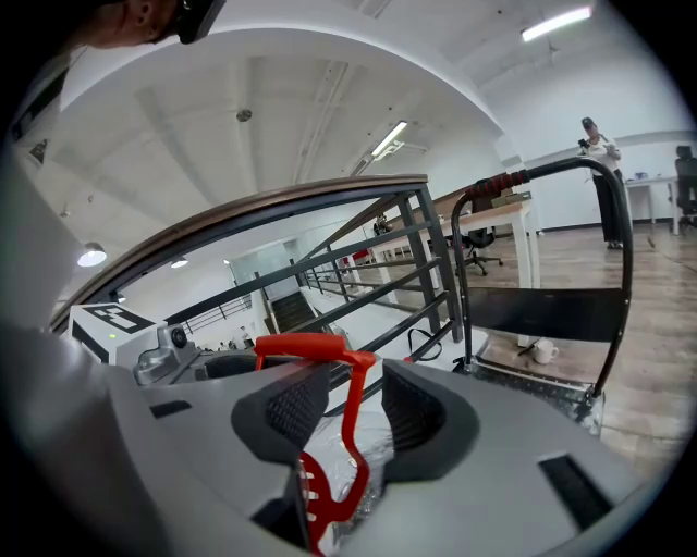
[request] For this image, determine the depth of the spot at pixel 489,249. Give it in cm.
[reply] It's about 247.4 cm away.
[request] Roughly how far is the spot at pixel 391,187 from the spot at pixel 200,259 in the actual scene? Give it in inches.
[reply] approx 279.7 in
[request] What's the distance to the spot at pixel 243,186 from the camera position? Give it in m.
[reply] It's roughly 3.859 m from the lens.
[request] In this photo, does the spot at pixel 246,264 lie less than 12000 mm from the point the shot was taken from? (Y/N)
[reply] Y
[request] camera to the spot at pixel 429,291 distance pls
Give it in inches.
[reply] It's about 34.7 in away.
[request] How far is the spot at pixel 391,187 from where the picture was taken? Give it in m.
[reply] 0.601 m from the camera.
